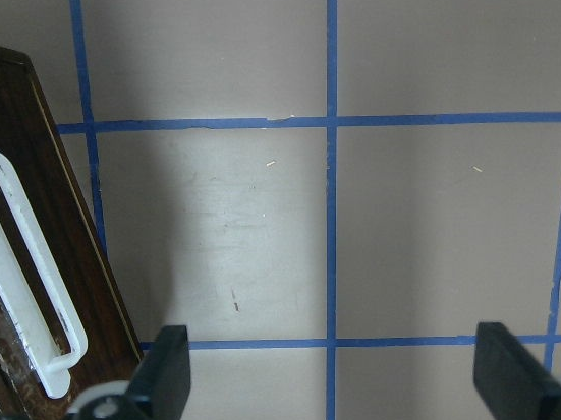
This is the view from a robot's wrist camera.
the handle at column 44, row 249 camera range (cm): 33.2
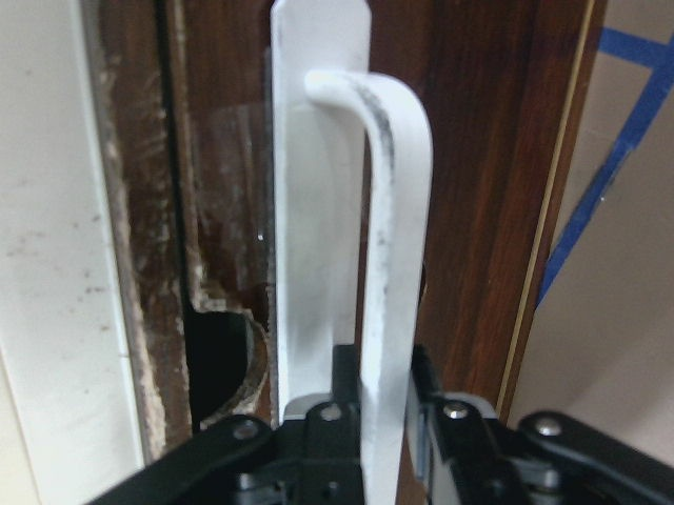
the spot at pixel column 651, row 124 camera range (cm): 20.5
